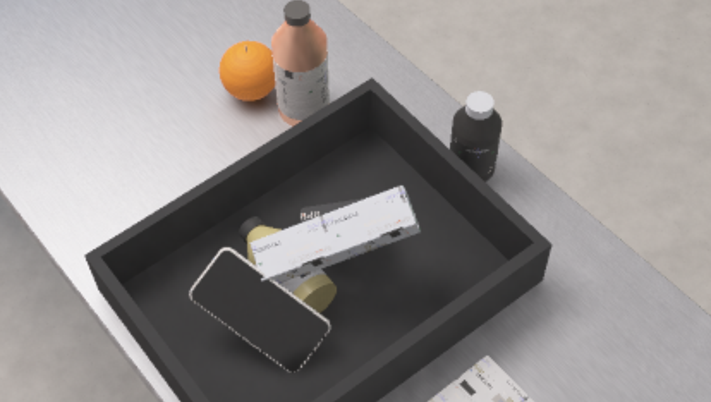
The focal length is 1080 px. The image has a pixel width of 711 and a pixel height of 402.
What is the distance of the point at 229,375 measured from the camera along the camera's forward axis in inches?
45.21

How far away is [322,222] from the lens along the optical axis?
3.713 feet

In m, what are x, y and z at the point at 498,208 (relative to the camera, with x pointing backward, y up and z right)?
(-1.181, -0.008, 0.154)

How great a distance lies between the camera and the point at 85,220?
1265 millimetres

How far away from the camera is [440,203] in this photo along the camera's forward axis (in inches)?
50.08

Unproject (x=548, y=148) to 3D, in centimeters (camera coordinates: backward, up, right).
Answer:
(-244.7, 11.7, 43.0)

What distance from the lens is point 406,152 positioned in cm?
129.2

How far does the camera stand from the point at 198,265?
1226mm

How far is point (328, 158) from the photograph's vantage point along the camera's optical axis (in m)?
1.310

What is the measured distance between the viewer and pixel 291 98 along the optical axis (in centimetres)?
129.9

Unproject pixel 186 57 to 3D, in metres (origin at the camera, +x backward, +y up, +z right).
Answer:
(-1.411, 0.190, -0.224)

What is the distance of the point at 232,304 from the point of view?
1130mm

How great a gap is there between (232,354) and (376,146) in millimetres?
323
